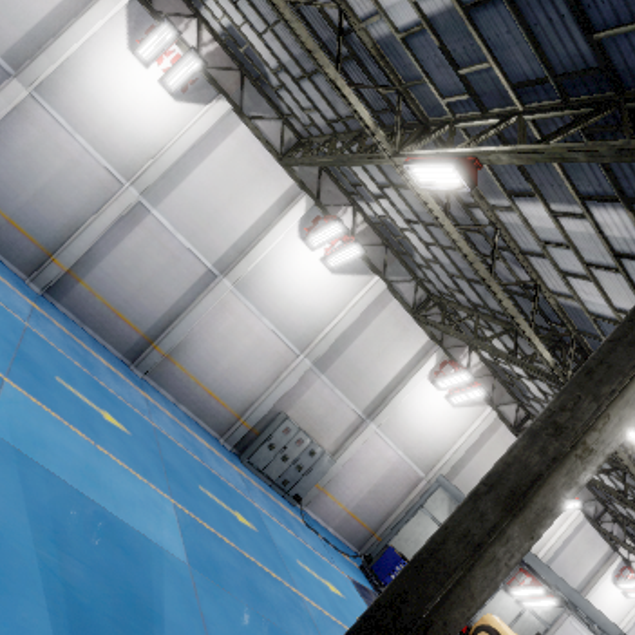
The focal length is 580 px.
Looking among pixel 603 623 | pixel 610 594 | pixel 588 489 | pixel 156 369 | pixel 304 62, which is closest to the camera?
pixel 304 62

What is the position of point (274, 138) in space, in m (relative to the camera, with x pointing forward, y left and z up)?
(18.36, 1.43, 5.77)

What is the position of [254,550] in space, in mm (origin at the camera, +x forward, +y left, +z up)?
(13283, 1463, -5271)

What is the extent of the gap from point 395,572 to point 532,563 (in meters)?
5.16

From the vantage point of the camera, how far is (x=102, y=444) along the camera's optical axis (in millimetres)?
11140

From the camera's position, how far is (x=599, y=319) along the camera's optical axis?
13144mm

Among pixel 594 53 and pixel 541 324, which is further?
pixel 541 324

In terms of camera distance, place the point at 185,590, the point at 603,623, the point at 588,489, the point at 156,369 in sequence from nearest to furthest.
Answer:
1. the point at 185,590
2. the point at 603,623
3. the point at 156,369
4. the point at 588,489

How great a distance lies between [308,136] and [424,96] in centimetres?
746

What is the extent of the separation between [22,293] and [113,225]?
10.9ft

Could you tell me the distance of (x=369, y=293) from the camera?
2065 centimetres

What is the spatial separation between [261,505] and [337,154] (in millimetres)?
10313

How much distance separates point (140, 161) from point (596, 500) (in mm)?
25262

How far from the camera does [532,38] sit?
7.94 metres

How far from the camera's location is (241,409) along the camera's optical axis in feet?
66.1

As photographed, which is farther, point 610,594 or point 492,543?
point 610,594

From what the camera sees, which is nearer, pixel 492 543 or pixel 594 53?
pixel 492 543

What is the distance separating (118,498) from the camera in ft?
32.0

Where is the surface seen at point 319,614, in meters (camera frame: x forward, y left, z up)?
(13.32, -0.01, -6.68)

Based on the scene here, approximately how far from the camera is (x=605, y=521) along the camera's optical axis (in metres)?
28.0

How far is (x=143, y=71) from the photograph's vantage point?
16.5 m

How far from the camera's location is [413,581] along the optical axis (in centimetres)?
444

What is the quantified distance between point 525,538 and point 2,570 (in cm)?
519
